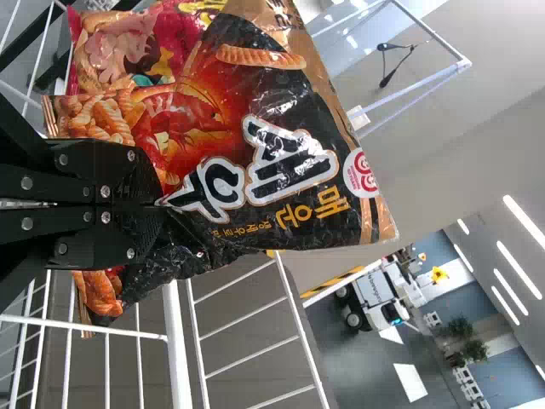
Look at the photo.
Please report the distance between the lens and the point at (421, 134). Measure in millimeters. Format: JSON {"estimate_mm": 1321}
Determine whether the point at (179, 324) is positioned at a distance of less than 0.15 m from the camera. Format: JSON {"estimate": false}
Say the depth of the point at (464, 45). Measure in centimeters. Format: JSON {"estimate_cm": 139.7}
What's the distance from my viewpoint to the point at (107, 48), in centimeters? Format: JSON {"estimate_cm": 29.2}
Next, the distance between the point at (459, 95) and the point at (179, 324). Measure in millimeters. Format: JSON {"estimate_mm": 1415}
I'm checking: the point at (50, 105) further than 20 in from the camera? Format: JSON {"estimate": false}
